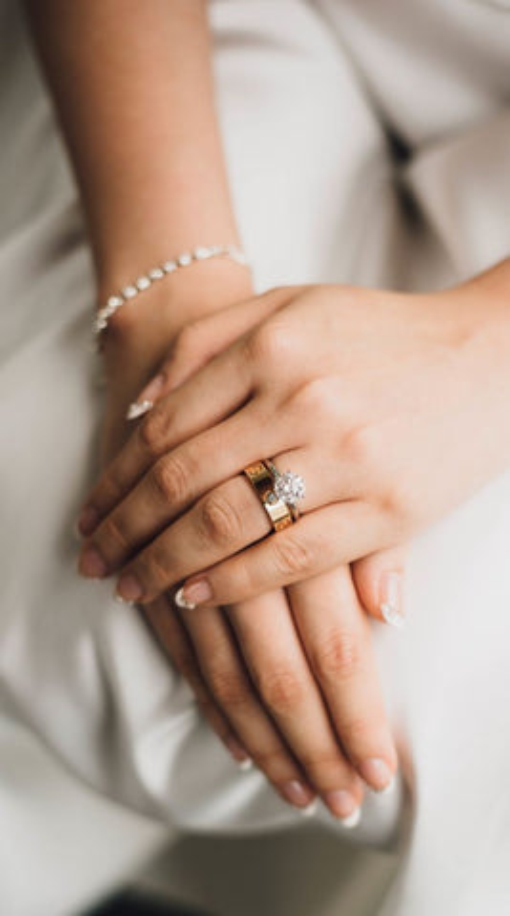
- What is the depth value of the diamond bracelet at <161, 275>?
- about 0.499 m
